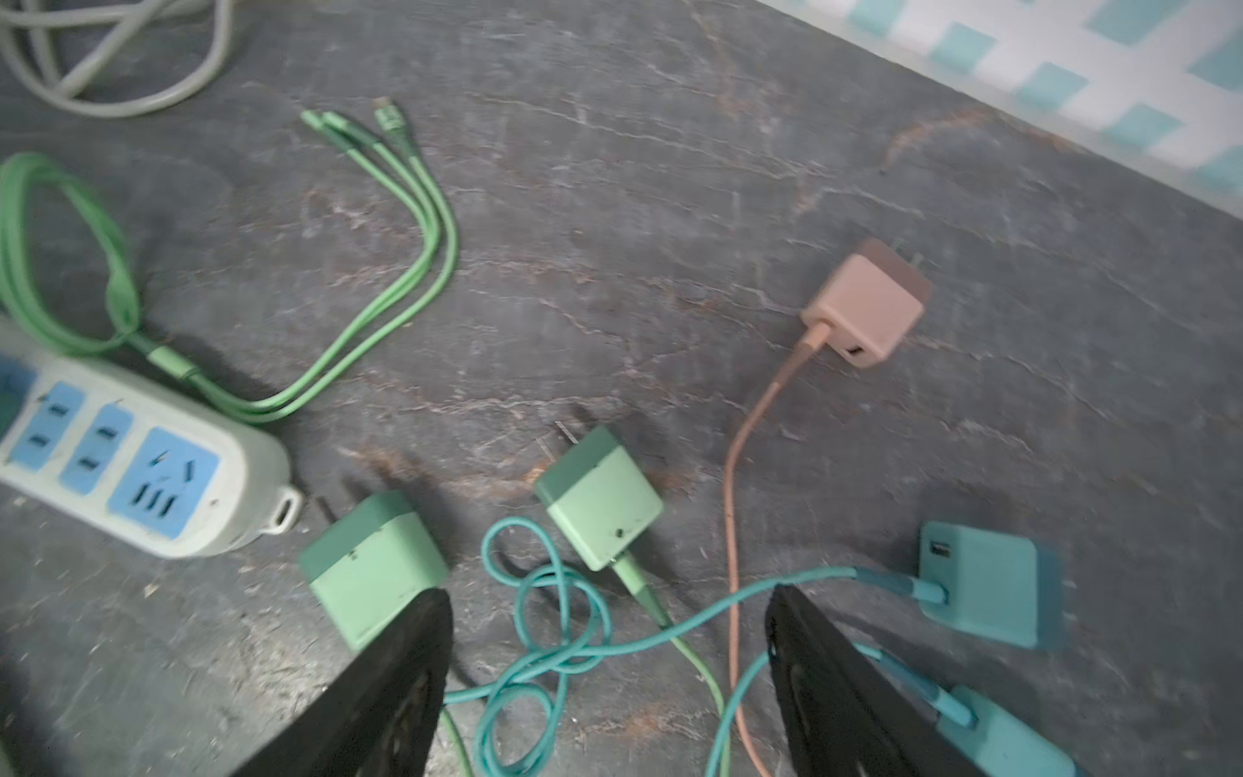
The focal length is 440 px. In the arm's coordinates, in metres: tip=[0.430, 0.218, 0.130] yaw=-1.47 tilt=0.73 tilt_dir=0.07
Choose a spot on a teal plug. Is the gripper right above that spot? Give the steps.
Teal plug: at (999, 573)
Going straight down, the gripper lands at: (600, 561)
Gap right in the image: about 0.169 m
Gap up in the image: about -0.006 m
Image right, in the arm's axes = (cos(yaw), sin(yaw)) = (cos(-1.47), sin(-1.47)) = (0.101, -0.995)
Image up, in the arm's axes = (-sin(yaw), cos(yaw)) = (0.995, 0.101)
Move = gap right * image right + gap up * image up = 0.169 * (0.101, -0.995) + (-0.006) * (0.995, 0.101) = (0.011, -0.169) m
New position = tip + move = (0.430, 0.218) + (0.011, -0.169) = (0.441, 0.049) m
Length of the move = sqrt(0.011^2 + (-0.169)^2) = 0.169 m
Lined up (within 0.02 m)? 0.169 >= 0.02, so no
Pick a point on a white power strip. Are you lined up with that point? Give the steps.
White power strip: at (114, 449)
Going straight down, the gripper lands at: (600, 561)
Gap right in the image: about -0.203 m
Gap up in the image: about 0.043 m
Image right, in the arm's axes = (cos(yaw), sin(yaw)) = (cos(-1.47), sin(-1.47)) = (0.101, -0.995)
Image up, in the arm's axes = (-sin(yaw), cos(yaw)) = (0.995, 0.101)
Move = gap right * image right + gap up * image up = -0.203 * (0.101, -0.995) + 0.043 * (0.995, 0.101) = (0.022, 0.206) m
New position = tip + move = (0.430, 0.218) + (0.022, 0.206) = (0.452, 0.424) m
Length of the move = sqrt(0.022^2 + 0.206^2) = 0.207 m
Lined up (within 0.02 m)? 0.207 >= 0.02, so no
